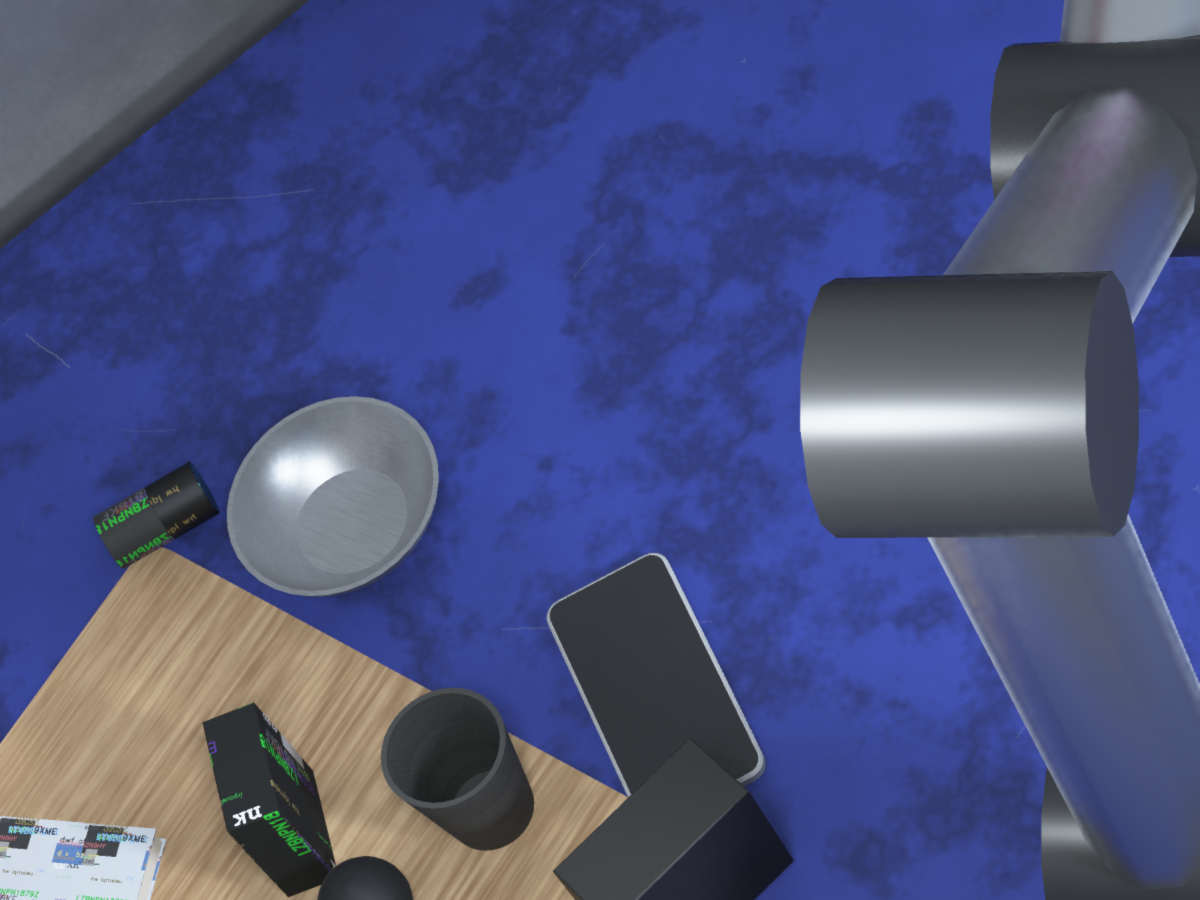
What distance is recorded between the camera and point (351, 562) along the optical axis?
6.955ft

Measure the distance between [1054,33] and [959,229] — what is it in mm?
130

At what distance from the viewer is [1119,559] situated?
4.790ft

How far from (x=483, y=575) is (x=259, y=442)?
0.148 meters

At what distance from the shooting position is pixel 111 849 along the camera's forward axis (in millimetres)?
2063

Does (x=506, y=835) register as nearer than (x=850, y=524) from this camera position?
No

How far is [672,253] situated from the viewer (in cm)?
216.0

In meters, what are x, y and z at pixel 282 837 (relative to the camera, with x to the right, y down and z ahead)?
(-0.159, 0.195, 1.981)

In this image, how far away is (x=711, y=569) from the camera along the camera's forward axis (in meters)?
2.056

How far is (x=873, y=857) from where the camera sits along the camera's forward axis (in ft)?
6.393

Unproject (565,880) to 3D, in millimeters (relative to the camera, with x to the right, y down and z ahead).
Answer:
(-17, 206, 1892)

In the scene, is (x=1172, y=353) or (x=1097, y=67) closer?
(x=1097, y=67)

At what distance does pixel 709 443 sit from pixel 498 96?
0.908 feet

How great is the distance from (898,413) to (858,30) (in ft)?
2.866

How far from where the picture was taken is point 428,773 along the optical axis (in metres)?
2.005

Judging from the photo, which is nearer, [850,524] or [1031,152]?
[850,524]

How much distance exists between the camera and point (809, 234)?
7.018 feet
